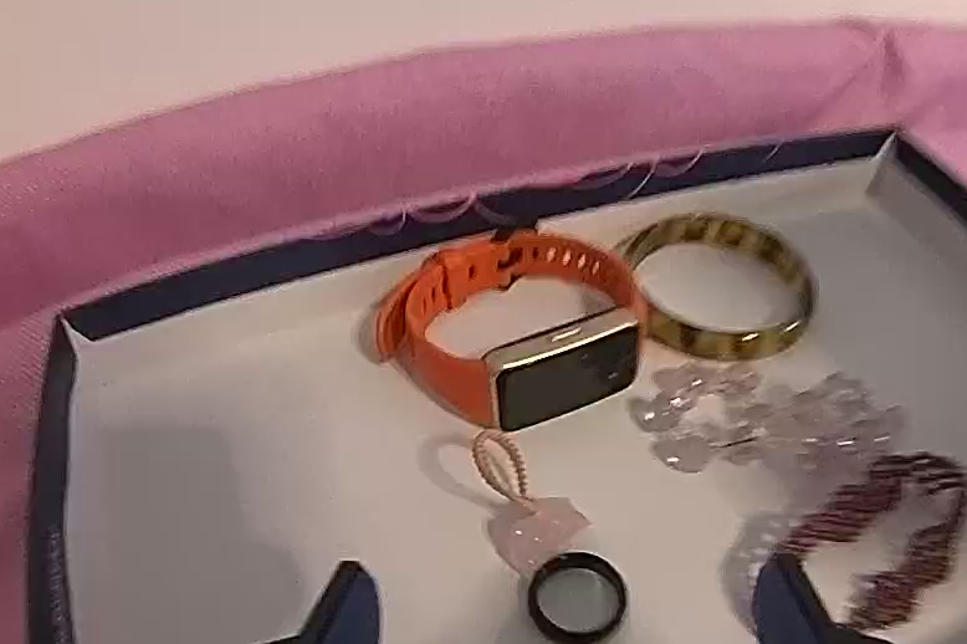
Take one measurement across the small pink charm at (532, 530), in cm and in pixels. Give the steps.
True size ≈ 2.1 cm
Edges: (498, 554), (571, 504)
Apparent size = √((571 − 498)² + (554 − 504)²) = 88 px
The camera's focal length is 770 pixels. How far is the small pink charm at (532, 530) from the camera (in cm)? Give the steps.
Distance = focal length × true size ÷ apparent size = 770 × 2.1 ÷ 88 = 18.4 cm
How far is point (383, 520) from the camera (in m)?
0.18
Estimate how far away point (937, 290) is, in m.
0.25
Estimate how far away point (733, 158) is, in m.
0.24
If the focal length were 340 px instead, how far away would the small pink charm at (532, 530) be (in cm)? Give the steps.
Distance = focal length × true size ÷ apparent size = 340 × 2.1 ÷ 88 = 8.1 cm
